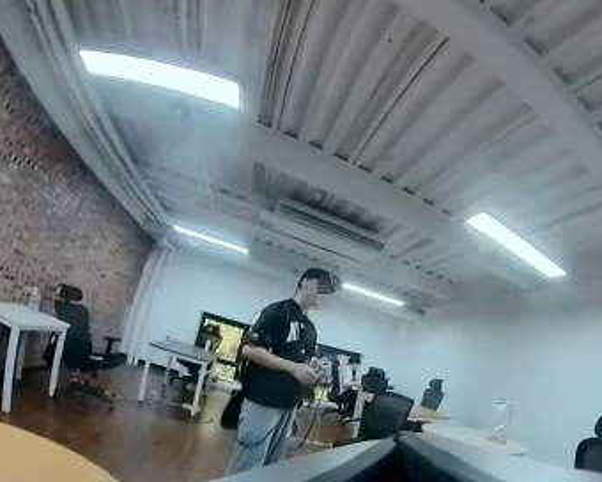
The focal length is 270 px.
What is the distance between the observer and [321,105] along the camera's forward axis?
2.088 meters

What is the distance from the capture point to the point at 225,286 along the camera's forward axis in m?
4.843

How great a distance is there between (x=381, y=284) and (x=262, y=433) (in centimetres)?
384.8

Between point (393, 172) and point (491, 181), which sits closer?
point (491, 181)

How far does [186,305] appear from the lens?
4.705 m

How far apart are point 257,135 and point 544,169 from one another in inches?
93.42

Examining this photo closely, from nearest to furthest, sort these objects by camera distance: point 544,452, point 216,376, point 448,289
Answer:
point 544,452, point 448,289, point 216,376

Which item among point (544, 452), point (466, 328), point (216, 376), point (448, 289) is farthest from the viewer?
point (216, 376)

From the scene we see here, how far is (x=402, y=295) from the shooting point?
4.630 m

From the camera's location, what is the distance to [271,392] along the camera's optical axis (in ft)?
4.236

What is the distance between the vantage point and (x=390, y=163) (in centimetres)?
237.0

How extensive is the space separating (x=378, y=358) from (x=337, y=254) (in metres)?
2.258

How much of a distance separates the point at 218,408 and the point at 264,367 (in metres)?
2.863

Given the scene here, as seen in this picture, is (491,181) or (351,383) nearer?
(491,181)

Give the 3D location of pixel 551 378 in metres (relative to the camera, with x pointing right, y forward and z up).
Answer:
(2.668, 1.777, -1.419)

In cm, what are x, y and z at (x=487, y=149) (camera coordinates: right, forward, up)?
(135.0, 173.0, 78.5)

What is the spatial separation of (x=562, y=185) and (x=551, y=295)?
5.340 ft

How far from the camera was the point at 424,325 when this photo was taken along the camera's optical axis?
4.443 m

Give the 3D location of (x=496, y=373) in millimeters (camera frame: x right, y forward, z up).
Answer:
(2501, 2550, -1685)

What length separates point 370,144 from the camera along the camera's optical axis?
89.26 inches

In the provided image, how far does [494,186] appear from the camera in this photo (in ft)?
6.510

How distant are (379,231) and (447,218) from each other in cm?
114.4

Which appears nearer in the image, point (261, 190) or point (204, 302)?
point (261, 190)
